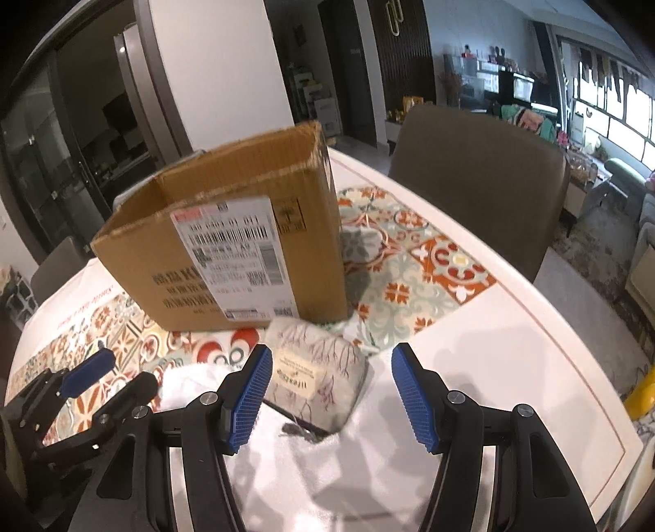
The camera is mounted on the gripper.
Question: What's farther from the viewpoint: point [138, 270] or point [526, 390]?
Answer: point [138, 270]

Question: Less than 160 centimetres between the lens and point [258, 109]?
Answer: yes

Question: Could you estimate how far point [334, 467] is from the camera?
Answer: 15 centimetres

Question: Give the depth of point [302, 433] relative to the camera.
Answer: 17 centimetres

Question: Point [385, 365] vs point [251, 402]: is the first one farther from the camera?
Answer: yes

